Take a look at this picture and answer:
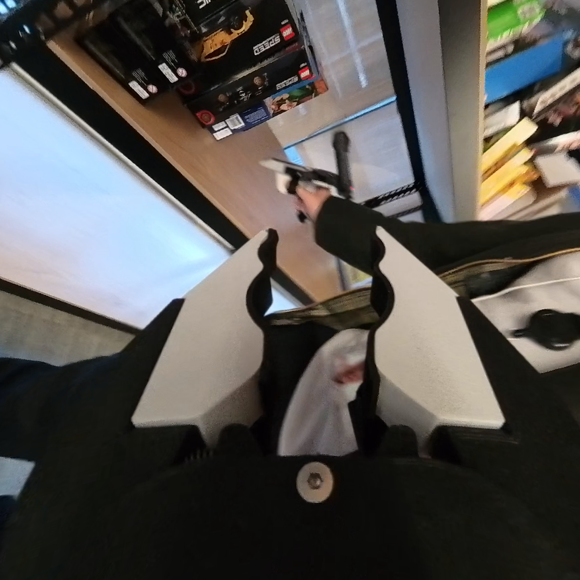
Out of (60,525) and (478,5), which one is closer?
(60,525)

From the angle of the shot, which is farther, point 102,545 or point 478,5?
point 478,5

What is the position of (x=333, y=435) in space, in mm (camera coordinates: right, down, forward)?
(34, 106, 247)

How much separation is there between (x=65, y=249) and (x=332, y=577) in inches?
45.26

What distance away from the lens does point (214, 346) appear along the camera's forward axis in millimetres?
83

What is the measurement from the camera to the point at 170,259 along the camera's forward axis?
1.358 metres

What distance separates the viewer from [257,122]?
0.688m

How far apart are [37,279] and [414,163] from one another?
1.361 metres

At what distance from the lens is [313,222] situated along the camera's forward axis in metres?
0.579

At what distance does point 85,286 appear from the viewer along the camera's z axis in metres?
1.014

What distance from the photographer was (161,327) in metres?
0.089

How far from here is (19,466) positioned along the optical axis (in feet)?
2.858

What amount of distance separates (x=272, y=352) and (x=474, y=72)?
0.505 m

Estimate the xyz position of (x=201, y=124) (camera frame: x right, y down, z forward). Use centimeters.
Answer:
(-18.4, -35.5, 67.0)

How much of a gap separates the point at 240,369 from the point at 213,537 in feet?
0.103

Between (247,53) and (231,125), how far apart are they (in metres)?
0.157

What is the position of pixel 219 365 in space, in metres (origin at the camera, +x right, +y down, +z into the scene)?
(-0.015, 0.016, 0.078)

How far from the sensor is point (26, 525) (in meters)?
0.058

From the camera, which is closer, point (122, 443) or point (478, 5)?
point (122, 443)

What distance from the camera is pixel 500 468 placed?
5.5 centimetres

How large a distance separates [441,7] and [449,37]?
0.129 feet
